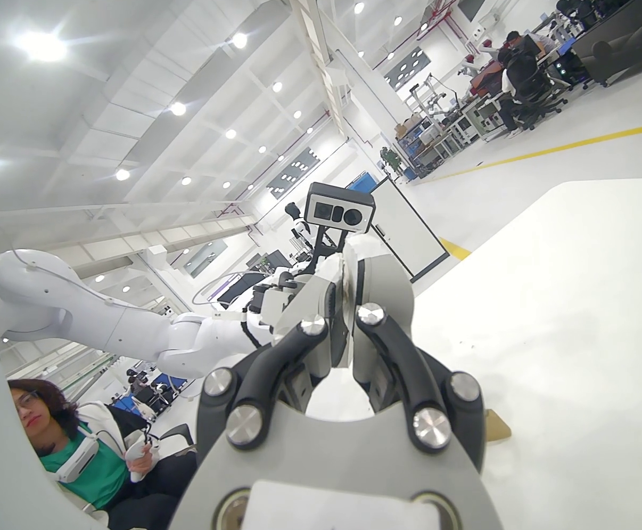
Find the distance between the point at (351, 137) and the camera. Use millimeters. Maybe 5858 mm.
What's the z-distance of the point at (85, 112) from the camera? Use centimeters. I'd say 264.3 cm.
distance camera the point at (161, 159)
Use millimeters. 4118 mm or so.
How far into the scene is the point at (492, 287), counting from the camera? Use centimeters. Close to 39.9 cm.
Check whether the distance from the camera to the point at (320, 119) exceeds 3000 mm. Yep.
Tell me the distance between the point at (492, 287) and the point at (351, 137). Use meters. Looks like 6.309 m.
